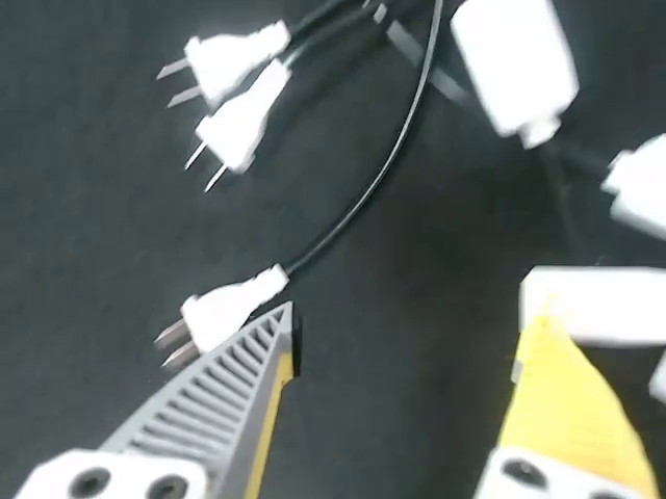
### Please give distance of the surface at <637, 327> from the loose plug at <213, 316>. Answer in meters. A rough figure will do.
About 0.15 m

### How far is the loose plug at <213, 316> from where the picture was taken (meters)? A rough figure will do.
About 0.18 m

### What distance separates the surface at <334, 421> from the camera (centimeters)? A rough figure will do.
About 19 cm

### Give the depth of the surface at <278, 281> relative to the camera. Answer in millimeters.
About 187 mm

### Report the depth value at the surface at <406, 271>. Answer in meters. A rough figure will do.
About 0.19 m

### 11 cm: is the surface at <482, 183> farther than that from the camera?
Yep

